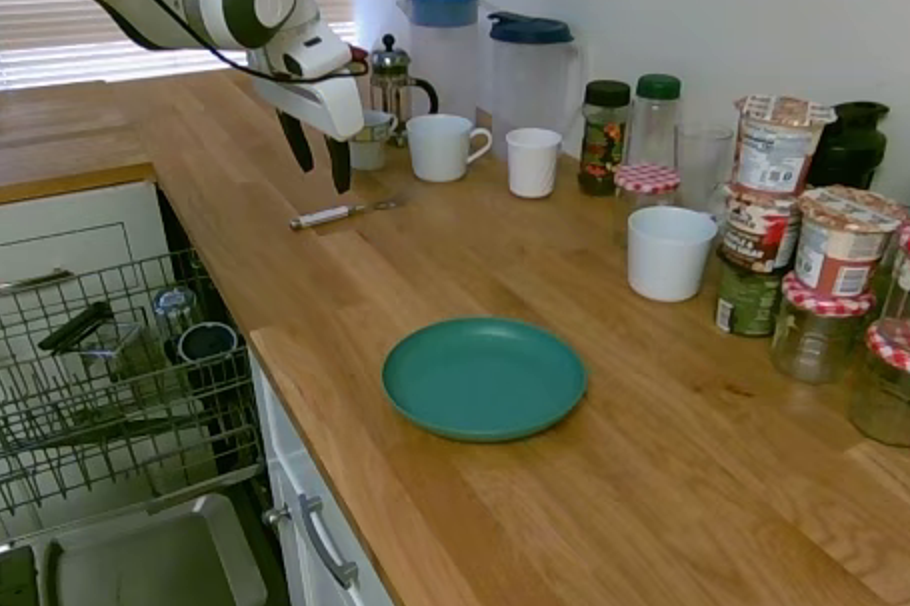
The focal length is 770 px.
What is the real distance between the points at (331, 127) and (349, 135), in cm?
2.4
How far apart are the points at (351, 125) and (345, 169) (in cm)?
9.2
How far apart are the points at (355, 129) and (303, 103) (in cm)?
7.8
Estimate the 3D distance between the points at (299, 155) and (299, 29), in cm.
20.6
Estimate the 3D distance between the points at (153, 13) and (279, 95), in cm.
20.4
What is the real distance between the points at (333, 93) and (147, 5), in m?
0.202
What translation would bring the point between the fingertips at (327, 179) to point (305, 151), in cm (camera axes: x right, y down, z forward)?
-3.0, -3.8, 0.4
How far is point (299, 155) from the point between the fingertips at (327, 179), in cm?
4.9
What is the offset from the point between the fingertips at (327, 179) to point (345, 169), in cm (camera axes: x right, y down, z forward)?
3.2, -0.1, -5.5
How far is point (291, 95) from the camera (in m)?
0.925
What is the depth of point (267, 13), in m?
0.764
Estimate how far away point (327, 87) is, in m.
0.853
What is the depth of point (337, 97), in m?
0.860
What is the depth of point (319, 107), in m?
0.888
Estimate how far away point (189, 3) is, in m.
0.742
